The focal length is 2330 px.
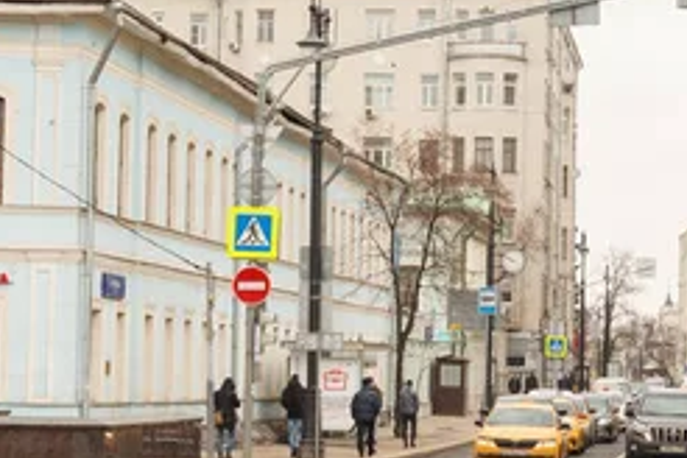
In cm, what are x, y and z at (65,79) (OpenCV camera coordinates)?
(-522, -282, 4436)

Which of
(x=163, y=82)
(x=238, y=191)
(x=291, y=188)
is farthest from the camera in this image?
(x=291, y=188)

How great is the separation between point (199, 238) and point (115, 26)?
11160 millimetres

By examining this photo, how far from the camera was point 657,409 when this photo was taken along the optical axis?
46.8 meters

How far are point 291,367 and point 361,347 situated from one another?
2.29 metres

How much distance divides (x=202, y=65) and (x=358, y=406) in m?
8.78

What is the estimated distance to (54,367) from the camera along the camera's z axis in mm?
43710

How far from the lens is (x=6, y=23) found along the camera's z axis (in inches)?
1740

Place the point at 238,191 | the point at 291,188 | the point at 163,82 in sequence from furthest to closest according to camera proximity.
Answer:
the point at 291,188
the point at 163,82
the point at 238,191

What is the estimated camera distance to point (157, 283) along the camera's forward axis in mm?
50405

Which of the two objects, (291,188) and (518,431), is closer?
(518,431)

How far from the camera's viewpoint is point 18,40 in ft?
145

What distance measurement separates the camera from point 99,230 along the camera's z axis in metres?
45.3

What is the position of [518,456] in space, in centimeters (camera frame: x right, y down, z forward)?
(345, 450, 4618)

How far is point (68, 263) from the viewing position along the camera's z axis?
145ft

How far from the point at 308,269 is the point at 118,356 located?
4.50m

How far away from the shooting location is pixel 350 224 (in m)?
79.2

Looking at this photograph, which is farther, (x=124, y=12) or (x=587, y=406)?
(x=587, y=406)

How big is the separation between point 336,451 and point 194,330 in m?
4.36

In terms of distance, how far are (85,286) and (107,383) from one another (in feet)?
9.48

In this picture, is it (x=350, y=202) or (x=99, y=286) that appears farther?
(x=350, y=202)

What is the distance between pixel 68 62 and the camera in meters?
44.3

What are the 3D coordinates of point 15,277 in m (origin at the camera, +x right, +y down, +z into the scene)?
(-6.08, 0.90, 43.97)
